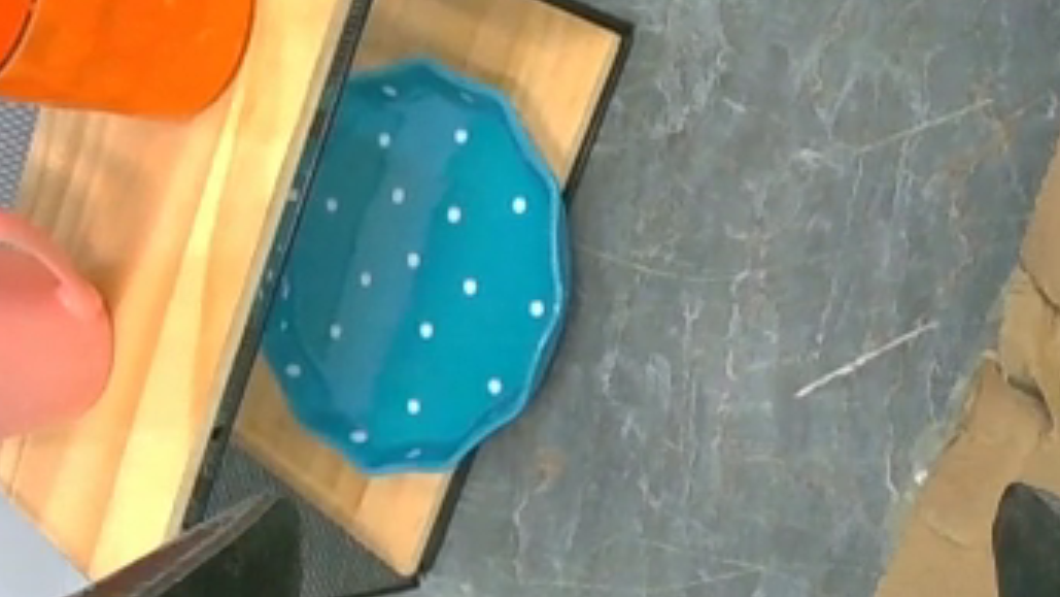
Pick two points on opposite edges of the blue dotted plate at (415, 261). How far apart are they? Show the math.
Actual size ≈ 19.4 cm
Edges: (367, 475), (487, 88)
Size in pixels = √((487 − 367)² + (475 − 88)²) = 405 px
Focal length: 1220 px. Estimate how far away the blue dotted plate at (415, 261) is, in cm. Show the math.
Depth = focal length × actual size ÷ size in pixels = 1220 × 19.4 ÷ 405 = 58.4 cm
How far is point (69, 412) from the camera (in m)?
0.48
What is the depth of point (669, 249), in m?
0.55
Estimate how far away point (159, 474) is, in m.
0.47
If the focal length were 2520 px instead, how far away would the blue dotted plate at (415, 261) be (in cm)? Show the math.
Depth = focal length × actual size ÷ size in pixels = 2520 × 19.4 ÷ 405 = 120.7 cm
